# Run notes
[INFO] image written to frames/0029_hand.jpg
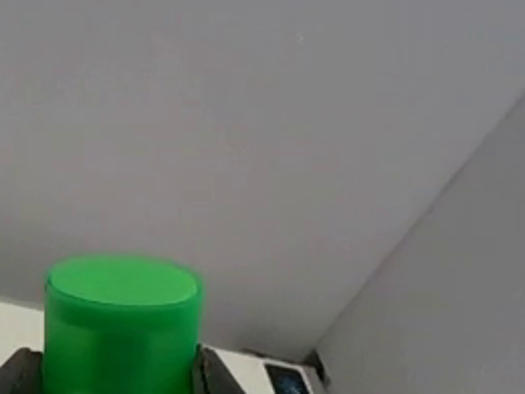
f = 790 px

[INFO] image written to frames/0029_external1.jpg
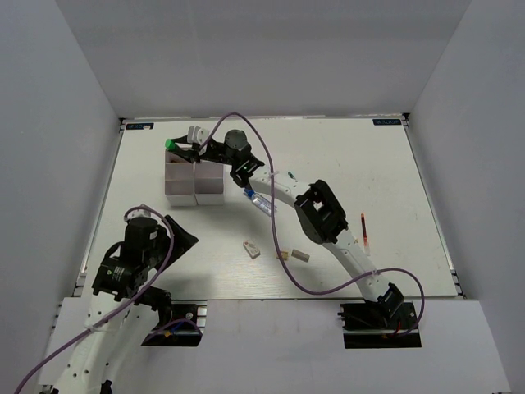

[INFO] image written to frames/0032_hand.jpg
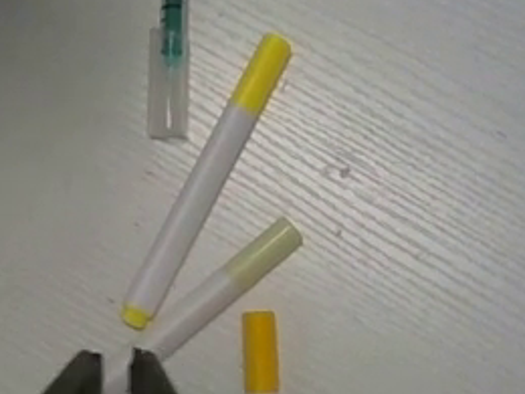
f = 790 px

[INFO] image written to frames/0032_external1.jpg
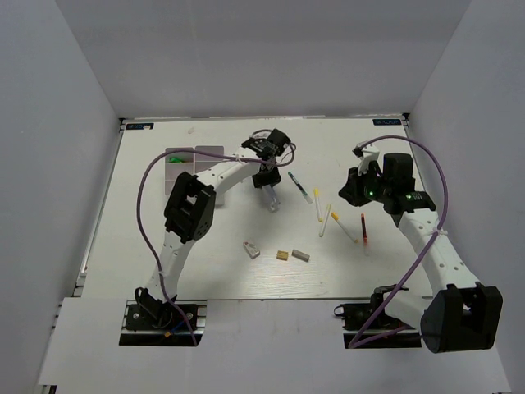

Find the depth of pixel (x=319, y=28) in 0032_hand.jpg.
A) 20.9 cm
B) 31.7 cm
B
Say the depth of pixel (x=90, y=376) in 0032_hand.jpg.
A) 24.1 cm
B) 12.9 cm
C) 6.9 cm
B
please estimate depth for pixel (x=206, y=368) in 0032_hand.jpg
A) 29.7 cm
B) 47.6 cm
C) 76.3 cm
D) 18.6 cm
A
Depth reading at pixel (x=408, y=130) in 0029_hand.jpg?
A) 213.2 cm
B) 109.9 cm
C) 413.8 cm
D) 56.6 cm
D
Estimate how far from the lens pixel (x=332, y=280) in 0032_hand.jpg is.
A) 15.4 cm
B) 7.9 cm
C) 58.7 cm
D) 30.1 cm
D
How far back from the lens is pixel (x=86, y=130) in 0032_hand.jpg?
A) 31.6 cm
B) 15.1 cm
A
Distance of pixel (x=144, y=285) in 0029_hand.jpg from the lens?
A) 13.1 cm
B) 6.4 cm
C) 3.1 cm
A
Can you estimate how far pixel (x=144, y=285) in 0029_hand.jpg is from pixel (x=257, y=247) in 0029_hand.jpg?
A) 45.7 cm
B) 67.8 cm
A
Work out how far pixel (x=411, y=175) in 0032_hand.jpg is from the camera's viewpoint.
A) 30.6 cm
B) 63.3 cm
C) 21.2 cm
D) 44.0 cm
A
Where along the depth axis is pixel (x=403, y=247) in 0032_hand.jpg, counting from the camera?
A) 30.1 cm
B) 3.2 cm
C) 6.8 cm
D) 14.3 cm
A
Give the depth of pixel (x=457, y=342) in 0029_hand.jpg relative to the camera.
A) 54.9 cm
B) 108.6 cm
A
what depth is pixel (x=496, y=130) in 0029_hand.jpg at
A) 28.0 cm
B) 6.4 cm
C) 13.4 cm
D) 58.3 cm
D
